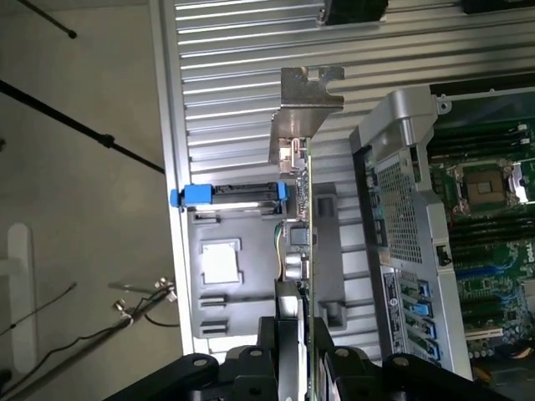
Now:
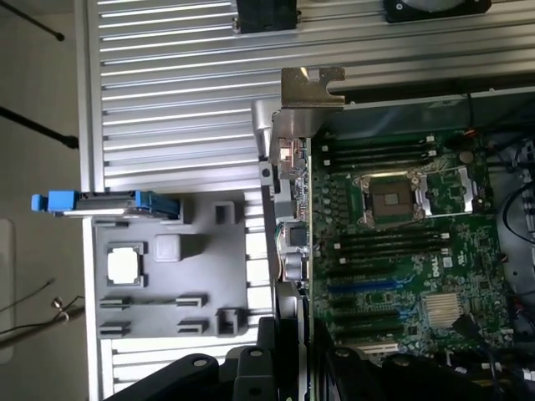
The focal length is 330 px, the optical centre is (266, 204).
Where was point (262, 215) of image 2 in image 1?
[358, 207]
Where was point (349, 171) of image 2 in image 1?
[441, 161]
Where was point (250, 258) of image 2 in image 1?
[344, 250]
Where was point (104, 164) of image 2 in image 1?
[189, 159]
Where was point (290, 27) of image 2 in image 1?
[375, 18]
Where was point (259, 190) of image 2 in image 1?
[352, 181]
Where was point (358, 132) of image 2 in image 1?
[452, 122]
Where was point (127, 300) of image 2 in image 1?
[225, 298]
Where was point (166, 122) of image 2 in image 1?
[252, 115]
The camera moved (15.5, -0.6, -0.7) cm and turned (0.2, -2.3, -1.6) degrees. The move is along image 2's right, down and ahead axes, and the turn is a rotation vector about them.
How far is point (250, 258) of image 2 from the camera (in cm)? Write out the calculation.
Match in image 1: (344, 250)
Lens distortion: small
Without the rotation = (344, 250) rotated by (-0.2, 2.3, 1.6) degrees = (357, 254)
Shift in x = 357 - 250 = 107 px
Pixels from centre = 357 - 266 = 91 px
Depth = (focal length · move right - pixels from centre · move ahead) / shift = (330 · 15.5 - 91 · (-0.7)) / 107 = (5115 - (-63.7)) / 107 = 5178.7 / 107 = 48.4 cm
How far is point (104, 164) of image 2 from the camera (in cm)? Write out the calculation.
Match in image 1: (189, 159)
Lens distortion: small
Without the rotation = (189, 159) rotated by (-0.2, 2.3, 1.6) degrees = (204, 159)
Shift in x = 204 - 104 = 100 px
Pixels from centre = 204 - 266 = -62 px
Depth = (focal length · move right - pixels from centre · move ahead) / shift = (330 · 15.5 - (-62) · (-0.7)) / 100 = (5115 - 43.4) / 100 = 5071.6 / 100 = 50.7 cm
